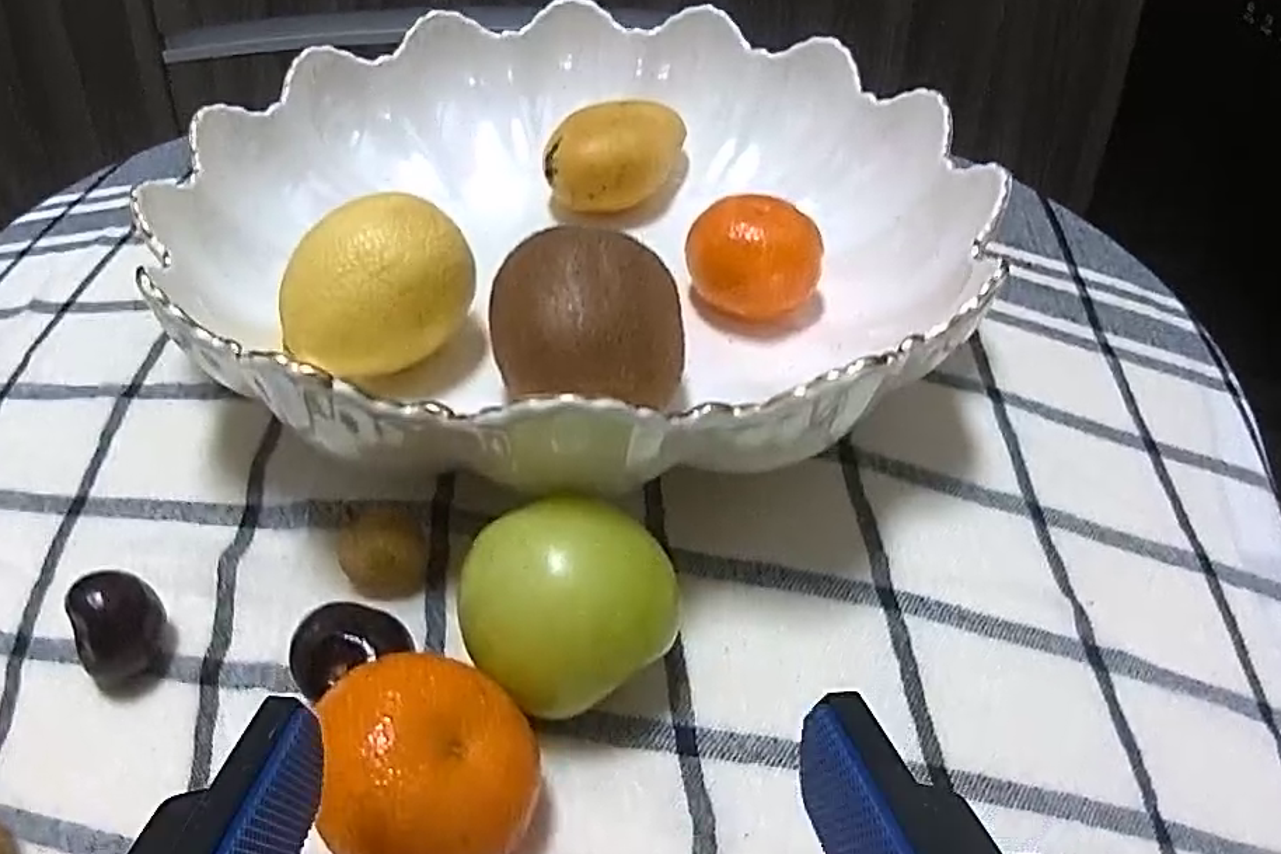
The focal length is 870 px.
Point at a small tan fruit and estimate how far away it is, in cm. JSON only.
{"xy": [613, 156], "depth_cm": 31.0}
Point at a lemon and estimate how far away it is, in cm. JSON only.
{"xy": [379, 282], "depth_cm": 23.5}
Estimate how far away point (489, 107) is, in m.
0.36
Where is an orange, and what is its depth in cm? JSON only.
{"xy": [425, 750], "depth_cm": 15.0}
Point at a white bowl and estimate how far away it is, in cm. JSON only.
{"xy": [449, 118], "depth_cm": 35.6}
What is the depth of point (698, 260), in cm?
27.6
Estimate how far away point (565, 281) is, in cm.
22.5
